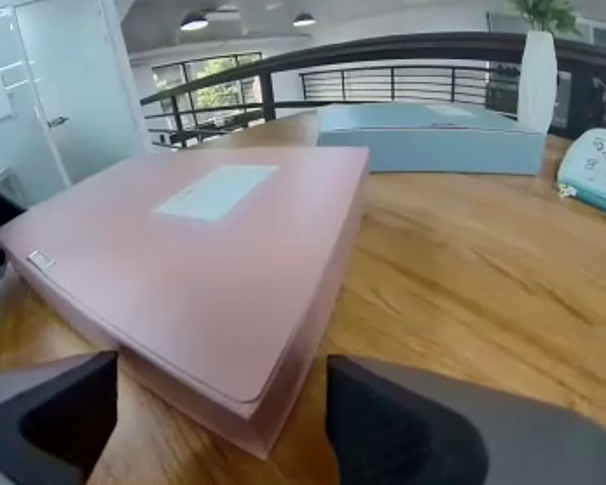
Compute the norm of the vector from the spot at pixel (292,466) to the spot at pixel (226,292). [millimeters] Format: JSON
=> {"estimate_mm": 81}
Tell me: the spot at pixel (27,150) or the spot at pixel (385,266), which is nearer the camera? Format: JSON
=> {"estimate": "spot at pixel (385,266)"}
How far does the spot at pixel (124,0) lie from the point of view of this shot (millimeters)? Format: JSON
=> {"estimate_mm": 1677}
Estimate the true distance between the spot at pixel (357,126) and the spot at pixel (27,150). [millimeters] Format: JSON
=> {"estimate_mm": 3094}
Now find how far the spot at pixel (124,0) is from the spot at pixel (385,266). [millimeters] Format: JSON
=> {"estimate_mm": 3436}
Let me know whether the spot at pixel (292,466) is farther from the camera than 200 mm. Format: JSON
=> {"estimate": false}
